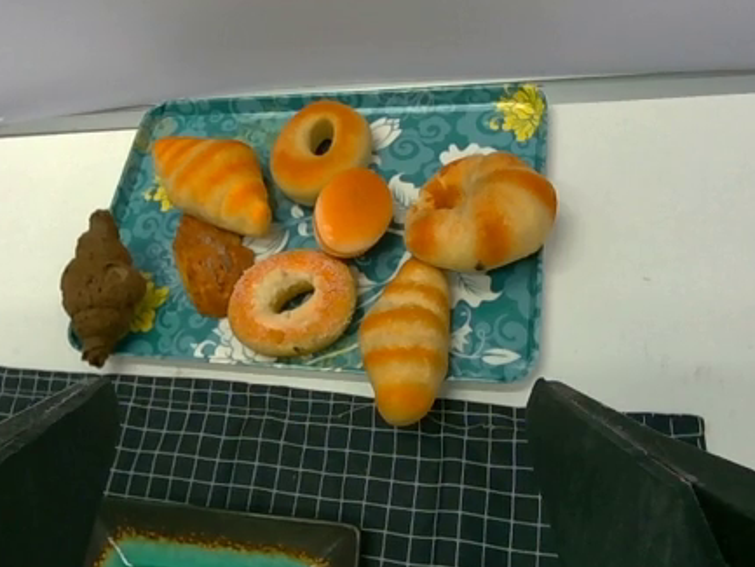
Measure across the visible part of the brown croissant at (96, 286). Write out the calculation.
True size ≈ 6.7 cm
Opposite edges: (63, 271), (137, 306)
Apparent size = √((137 - 63)² + (306 - 271)²) = 82 px
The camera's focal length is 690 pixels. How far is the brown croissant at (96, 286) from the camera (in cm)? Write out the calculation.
Depth = focal length · true size / apparent size = 690 · 6.7 / 82 = 56.4 cm
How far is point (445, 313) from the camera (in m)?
0.476
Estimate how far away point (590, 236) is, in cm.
50.6
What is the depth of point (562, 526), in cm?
12.6
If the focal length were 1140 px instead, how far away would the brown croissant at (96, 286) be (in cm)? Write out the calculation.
Depth = focal length · true size / apparent size = 1140 · 6.7 / 82 = 93.1 cm
